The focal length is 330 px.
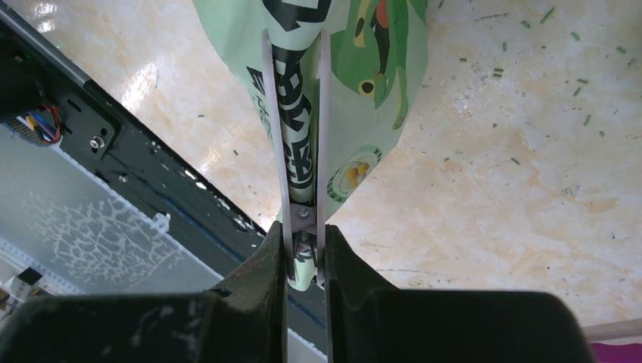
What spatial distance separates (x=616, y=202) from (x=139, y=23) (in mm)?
396

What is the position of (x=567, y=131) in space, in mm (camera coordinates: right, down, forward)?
(169, -36, 222)

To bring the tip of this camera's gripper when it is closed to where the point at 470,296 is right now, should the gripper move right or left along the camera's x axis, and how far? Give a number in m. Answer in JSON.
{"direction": "right", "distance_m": 0.020}

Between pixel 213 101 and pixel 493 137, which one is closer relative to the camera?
pixel 493 137

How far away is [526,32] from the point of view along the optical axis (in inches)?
7.69

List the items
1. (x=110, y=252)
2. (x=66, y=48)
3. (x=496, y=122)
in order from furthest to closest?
(x=110, y=252) > (x=66, y=48) > (x=496, y=122)

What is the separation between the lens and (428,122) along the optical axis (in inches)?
9.65

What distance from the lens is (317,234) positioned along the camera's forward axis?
129mm

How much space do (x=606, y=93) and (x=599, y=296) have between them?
0.202m

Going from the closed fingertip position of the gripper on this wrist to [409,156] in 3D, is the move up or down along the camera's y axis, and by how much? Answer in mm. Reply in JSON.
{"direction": "up", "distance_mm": 43}

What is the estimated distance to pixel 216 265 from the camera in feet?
1.417

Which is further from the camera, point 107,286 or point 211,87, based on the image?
point 107,286

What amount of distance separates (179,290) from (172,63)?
1.197ft

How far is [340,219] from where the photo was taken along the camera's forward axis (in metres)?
0.330

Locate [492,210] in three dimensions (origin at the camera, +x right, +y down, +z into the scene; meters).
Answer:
(0.145, 0.023, 0.275)

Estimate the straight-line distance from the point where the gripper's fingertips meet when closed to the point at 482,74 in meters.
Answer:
0.159

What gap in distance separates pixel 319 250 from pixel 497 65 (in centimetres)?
17.3

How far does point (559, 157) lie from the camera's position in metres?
0.233

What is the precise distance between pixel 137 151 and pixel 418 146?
29.2 centimetres

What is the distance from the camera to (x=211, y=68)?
0.270 m

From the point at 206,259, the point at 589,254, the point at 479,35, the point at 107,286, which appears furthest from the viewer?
the point at 107,286

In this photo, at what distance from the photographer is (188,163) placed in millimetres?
347

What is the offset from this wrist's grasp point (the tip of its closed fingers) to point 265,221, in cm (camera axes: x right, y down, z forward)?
(-5.8, 2.2, 21.5)

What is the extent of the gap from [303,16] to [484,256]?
29.6cm

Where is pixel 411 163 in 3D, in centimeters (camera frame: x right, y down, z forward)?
(7.4, -1.7, 27.0)

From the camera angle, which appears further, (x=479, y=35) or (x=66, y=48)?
(x=66, y=48)

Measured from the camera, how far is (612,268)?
0.904 feet
